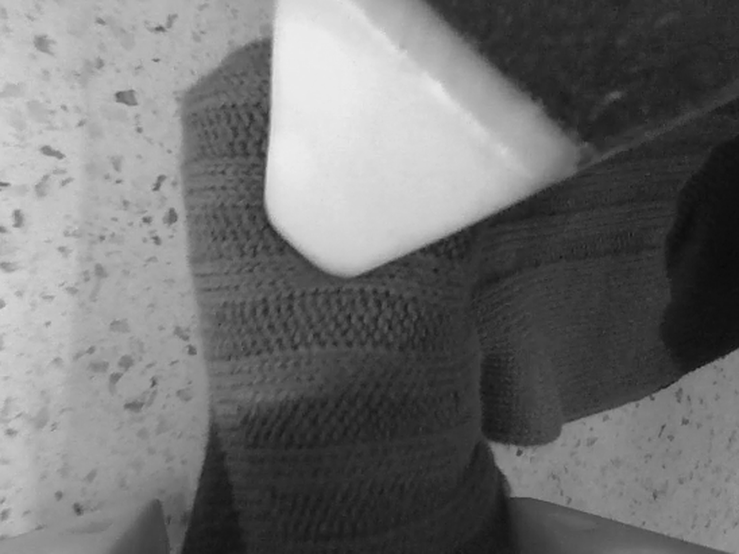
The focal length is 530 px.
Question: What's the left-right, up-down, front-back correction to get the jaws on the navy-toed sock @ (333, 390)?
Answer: It's 0.0 inches right, 1.4 inches up and 0.4 inches back.

